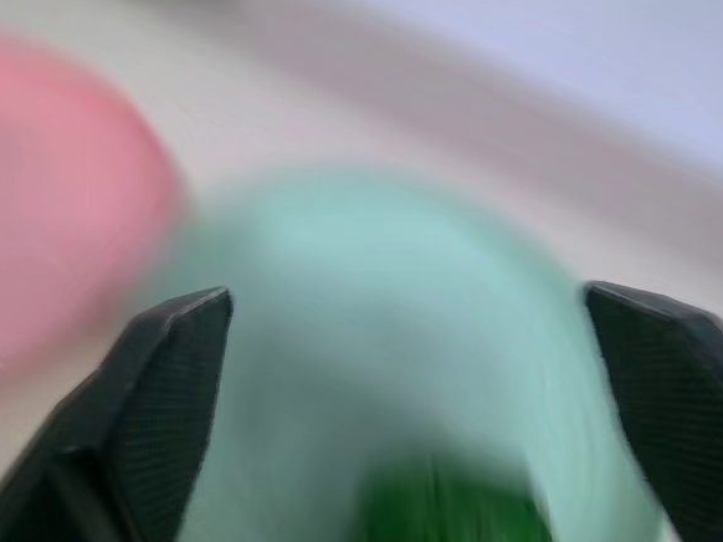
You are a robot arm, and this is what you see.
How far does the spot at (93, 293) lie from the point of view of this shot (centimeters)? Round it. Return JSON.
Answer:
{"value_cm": 17}
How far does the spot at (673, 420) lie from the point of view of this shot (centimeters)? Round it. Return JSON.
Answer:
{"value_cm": 7}
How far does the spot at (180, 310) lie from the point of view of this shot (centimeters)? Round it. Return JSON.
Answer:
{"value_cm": 8}
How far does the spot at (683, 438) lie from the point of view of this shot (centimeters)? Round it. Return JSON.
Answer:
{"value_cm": 7}
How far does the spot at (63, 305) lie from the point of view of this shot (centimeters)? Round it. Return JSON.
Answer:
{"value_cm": 16}
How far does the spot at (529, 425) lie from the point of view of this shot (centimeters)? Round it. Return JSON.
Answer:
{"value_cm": 18}
